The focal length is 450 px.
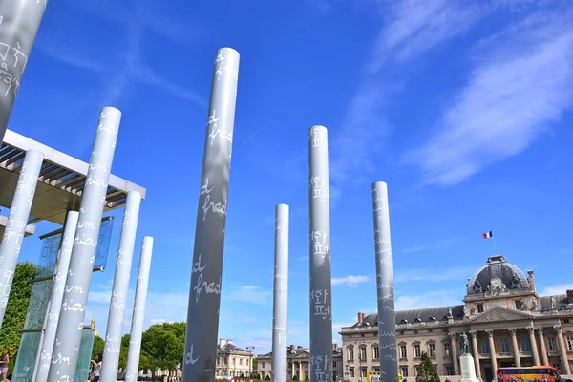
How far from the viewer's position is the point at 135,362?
2595 centimetres

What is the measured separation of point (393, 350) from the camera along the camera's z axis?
17.7 metres

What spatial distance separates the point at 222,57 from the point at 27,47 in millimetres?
7009

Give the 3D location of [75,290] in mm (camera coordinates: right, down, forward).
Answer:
(-7353, 3485, 15586)

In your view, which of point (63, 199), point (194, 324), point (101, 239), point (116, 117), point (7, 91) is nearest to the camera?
point (7, 91)

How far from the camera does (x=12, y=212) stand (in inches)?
841

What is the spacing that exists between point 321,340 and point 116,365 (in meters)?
12.6

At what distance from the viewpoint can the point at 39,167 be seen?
888 inches

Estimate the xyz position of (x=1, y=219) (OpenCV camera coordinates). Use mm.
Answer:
(-22394, 2213, 35062)

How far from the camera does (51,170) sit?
26609 millimetres

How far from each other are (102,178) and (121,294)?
8810mm

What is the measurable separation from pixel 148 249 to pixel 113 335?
24.3 ft

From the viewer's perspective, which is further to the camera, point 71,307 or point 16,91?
point 71,307

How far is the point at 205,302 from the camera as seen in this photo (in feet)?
32.9

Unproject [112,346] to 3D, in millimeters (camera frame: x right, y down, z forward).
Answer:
(-8603, 7660, 22031)

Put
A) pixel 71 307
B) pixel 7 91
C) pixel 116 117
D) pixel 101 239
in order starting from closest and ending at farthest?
pixel 7 91, pixel 71 307, pixel 116 117, pixel 101 239

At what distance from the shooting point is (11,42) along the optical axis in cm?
613

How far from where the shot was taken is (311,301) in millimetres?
14445

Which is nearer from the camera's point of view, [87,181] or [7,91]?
[7,91]

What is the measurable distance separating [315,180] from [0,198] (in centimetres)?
2686

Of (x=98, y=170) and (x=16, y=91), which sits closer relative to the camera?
(x=16, y=91)

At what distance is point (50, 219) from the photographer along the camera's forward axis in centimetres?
3481

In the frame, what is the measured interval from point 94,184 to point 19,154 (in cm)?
1141
